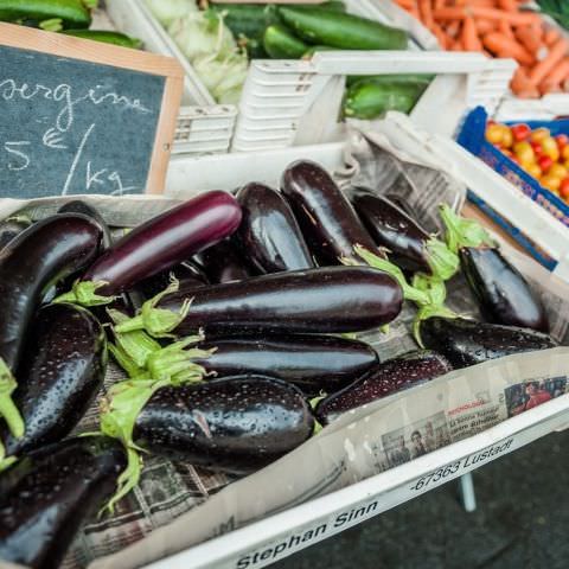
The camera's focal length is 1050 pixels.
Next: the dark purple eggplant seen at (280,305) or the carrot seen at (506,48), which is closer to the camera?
The dark purple eggplant
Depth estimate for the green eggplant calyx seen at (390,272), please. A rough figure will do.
39 in
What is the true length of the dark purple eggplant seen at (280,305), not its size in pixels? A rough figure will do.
10 in
